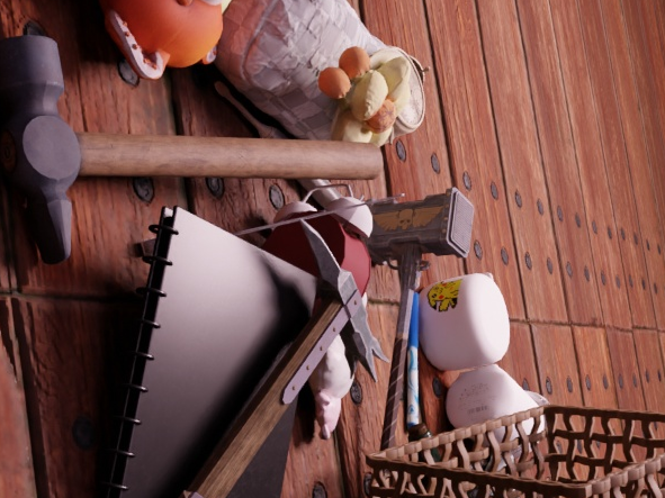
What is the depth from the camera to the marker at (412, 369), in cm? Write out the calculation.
Edges: (413, 294), (413, 427)
Physical size parallel to the image plane ≈ 12.9 cm
Size in the image = 427 − 294 = 133 px
Focal length ≈ 1030 px
Depth = focal length × physical size / size in the image = 1030 × 12.9 / 133 = 99.9 cm
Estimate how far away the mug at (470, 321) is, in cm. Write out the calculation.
Edges: (464, 274), (464, 370)
Physical size parallel to the image plane ≈ 9.8 cm
Size in the image = 370 − 274 = 96 px
Depth = focal length × physical size / size in the image = 1030 × 9.8 / 96 = 105.1 cm
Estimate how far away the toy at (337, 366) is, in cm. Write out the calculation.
Edges: (365, 295), (317, 432)
Physical size parallel to the image plane ≈ 11.8 cm
Size in the image = √((365 − 317)² + (432 − 295)²) = 145 px
Depth = focal length × physical size / size in the image = 1030 × 11.8 / 145 = 83.8 cm
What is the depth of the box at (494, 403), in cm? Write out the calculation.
Edges: (446, 401), (546, 402)
Physical size parallel to the image plane ≈ 10.7 cm
Size in the image = √((546 − 446)² + (402 − 401)²) = 100 px
Depth = focal length × physical size / size in the image = 1030 × 10.7 / 100 = 110.2 cm
